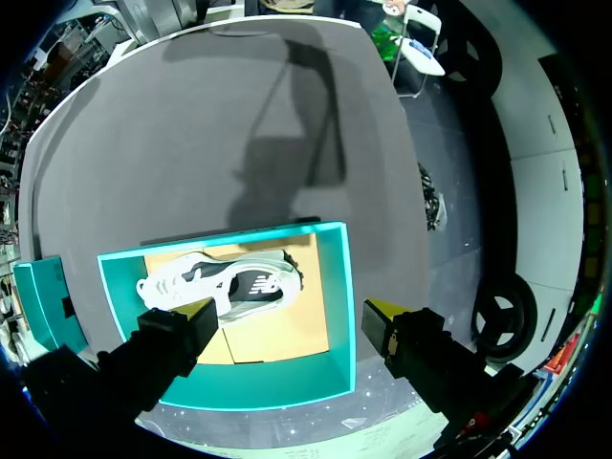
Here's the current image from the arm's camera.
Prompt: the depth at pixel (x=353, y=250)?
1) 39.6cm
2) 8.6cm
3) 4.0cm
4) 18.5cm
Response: 1

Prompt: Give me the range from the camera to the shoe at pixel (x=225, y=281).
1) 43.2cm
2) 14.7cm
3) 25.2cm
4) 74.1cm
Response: 3

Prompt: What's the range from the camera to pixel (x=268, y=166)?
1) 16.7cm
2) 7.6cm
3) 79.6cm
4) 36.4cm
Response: 4

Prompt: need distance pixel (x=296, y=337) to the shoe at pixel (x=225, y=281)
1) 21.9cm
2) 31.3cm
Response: 1

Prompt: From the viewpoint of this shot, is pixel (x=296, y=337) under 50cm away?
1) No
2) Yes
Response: 2

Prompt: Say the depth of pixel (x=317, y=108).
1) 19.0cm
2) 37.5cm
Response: 2

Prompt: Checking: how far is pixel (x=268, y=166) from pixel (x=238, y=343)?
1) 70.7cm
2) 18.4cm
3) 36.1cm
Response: 3

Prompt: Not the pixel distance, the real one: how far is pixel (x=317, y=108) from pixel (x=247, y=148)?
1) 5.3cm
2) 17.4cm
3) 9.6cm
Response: 2

